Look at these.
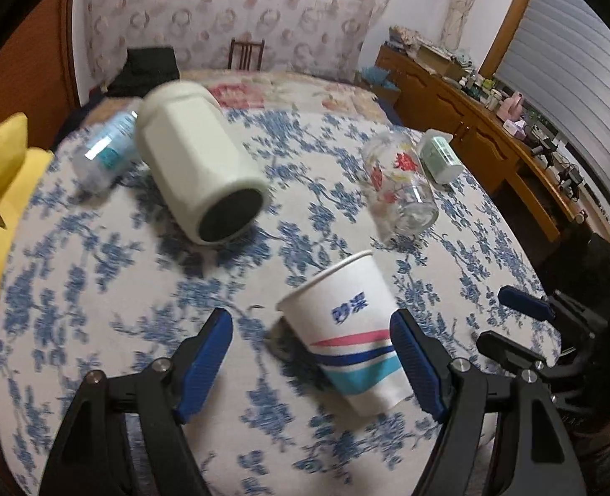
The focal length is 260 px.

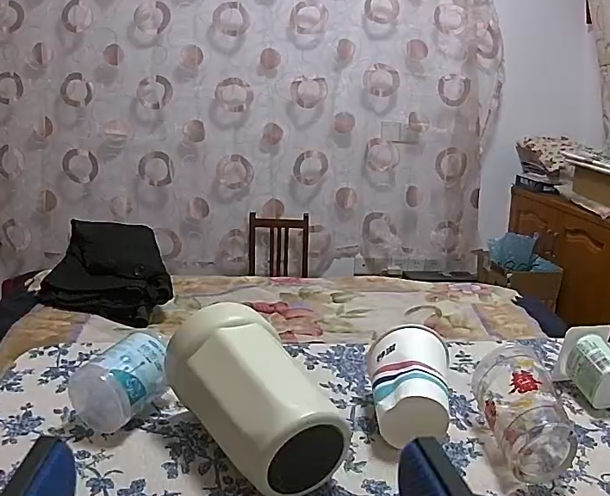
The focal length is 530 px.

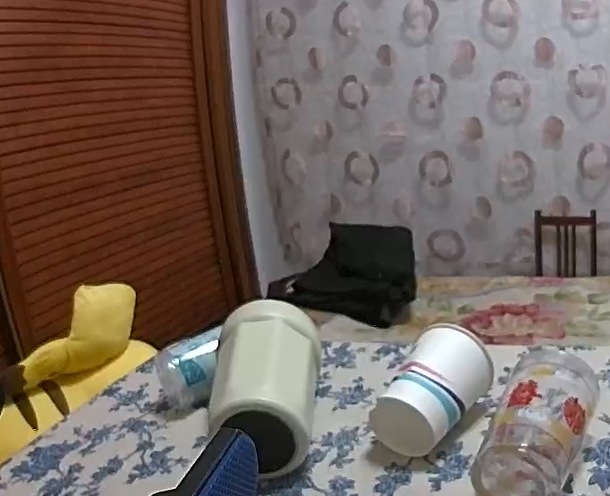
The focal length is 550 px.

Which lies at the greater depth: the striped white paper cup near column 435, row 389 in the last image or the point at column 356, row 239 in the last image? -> The point at column 356, row 239 in the last image sits farther back.
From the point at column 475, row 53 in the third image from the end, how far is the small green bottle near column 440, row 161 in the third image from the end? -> ~1.919 m
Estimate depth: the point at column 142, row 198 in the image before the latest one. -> It's 2.136 m away.
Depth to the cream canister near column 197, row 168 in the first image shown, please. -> Around 0.148 m.
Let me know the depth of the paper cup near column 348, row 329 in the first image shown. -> About 0.125 m.
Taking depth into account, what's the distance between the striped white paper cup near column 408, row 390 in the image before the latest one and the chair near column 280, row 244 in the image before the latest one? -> About 1.922 m, straight-line.
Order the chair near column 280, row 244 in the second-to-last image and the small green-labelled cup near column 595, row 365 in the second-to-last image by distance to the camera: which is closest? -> The closer one is the small green-labelled cup.
